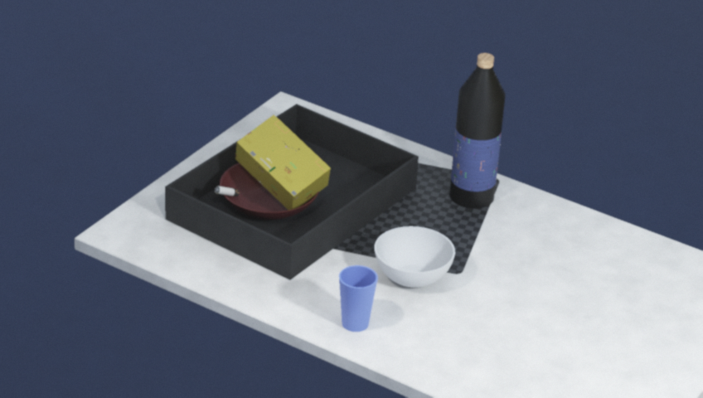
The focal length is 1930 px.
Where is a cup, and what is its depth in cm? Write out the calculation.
Position in the image: (356, 296)
Endpoints: (358, 265), (358, 331)
Size in pixels = 331 - 265 = 66 px
Real size ~ 11.5 cm
Depth = focal length * real size / size in pixels = 1930 * 11.5 / 66 = 336.3 cm
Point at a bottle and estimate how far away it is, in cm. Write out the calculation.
Position in the image: (477, 137)
Endpoints: (455, 128), (501, 133)
Size in pixels = sqrt((501 - 455)**2 + (133 - 128)**2) = 46 px
Real size ~ 8.8 cm
Depth = focal length * real size / size in pixels = 1930 * 8.8 / 46 = 369.2 cm
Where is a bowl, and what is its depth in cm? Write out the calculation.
Position in the image: (414, 255)
Endpoints: (376, 257), (453, 257)
Size in pixels = 453 - 376 = 77 px
Real size ~ 14.1 cm
Depth = focal length * real size / size in pixels = 1930 * 14.1 / 77 = 353.4 cm
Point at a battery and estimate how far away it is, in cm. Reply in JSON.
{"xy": [227, 191], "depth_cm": 364.2}
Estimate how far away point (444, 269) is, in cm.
347.8
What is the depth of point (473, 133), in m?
3.65
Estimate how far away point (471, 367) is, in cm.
333.2
